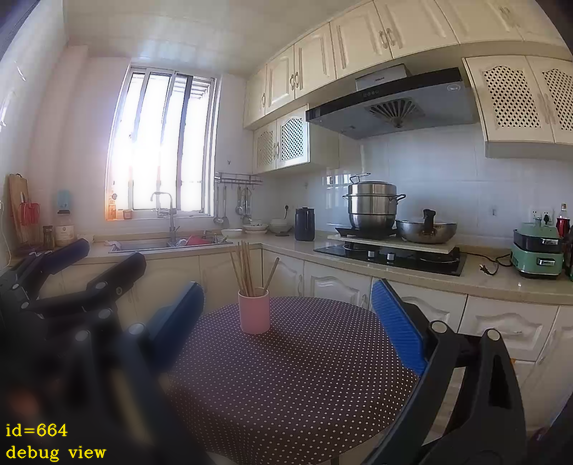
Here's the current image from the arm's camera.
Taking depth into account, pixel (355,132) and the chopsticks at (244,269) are 46 inches apart.
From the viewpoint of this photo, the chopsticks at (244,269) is 23 inches away.
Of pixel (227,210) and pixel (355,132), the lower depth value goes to pixel (355,132).
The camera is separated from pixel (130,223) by 52 inches.
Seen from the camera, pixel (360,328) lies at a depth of 21 inches.
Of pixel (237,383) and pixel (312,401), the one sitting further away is pixel (237,383).
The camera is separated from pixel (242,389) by 12 inches.
